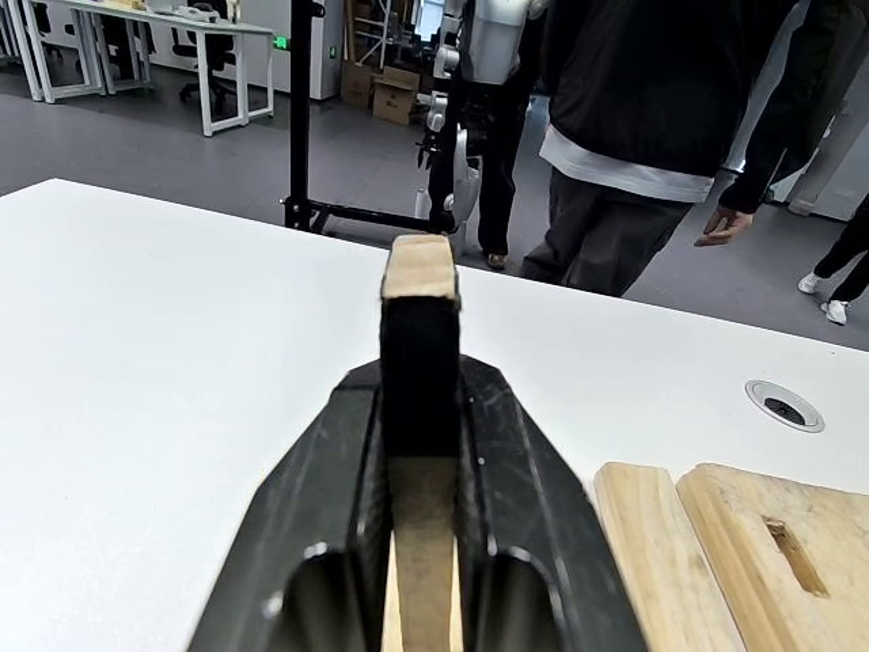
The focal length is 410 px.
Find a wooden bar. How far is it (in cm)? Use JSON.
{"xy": [418, 266], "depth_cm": 6.9}
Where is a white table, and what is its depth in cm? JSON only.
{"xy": [151, 328], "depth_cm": 26.9}
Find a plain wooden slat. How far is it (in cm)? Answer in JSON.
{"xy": [652, 545], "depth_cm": 18.4}
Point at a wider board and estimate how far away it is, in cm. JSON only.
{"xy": [740, 545], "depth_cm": 19.1}
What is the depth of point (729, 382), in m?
0.353
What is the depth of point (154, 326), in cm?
27.0
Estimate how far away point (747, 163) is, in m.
0.853
